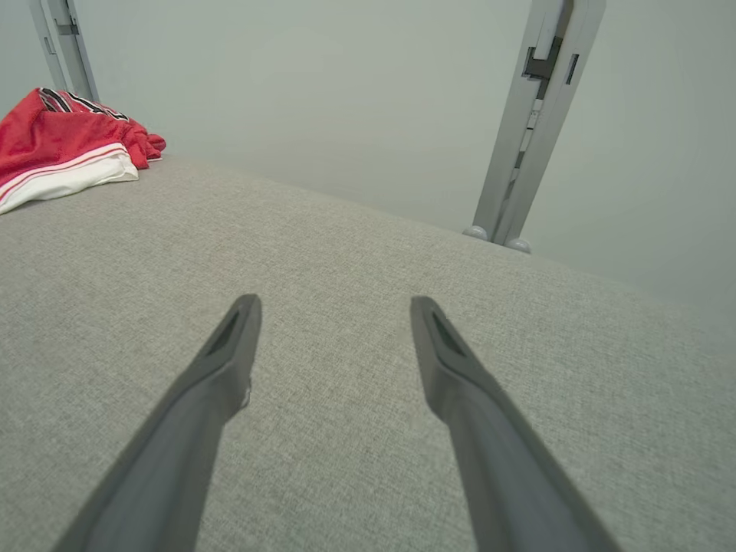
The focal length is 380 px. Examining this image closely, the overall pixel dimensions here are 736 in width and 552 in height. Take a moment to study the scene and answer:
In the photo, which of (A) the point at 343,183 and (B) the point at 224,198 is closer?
(B) the point at 224,198

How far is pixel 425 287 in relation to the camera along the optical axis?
27.5 cm

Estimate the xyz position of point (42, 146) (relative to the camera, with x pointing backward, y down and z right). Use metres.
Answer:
(-0.353, -0.137, -0.343)

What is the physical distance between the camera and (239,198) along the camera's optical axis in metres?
0.38

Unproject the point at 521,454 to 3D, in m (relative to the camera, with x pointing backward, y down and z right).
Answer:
(-0.066, 0.030, 0.025)

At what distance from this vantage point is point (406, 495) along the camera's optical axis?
0.517 ft

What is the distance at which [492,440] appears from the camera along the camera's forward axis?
0.07 m

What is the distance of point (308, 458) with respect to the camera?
0.17 metres

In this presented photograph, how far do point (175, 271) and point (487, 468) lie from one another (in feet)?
0.83

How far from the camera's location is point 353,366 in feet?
0.68

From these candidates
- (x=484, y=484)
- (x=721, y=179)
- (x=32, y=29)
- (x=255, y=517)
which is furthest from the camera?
(x=32, y=29)

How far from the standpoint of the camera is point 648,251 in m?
0.56

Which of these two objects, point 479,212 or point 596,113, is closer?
point 596,113

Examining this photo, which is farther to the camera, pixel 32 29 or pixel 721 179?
pixel 32 29

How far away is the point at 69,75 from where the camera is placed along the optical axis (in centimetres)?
81.2

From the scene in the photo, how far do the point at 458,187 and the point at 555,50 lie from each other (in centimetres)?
21.5

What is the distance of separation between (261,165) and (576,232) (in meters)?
0.58

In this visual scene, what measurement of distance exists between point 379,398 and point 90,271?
22.5 centimetres

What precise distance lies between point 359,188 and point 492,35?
306 millimetres

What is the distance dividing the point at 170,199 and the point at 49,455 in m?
0.26

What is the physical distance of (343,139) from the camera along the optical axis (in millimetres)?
667

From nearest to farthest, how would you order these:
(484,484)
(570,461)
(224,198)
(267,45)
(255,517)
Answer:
1. (484,484)
2. (255,517)
3. (570,461)
4. (224,198)
5. (267,45)

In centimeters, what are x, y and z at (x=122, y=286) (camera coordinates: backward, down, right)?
(-24.3, 0.7, -17.0)
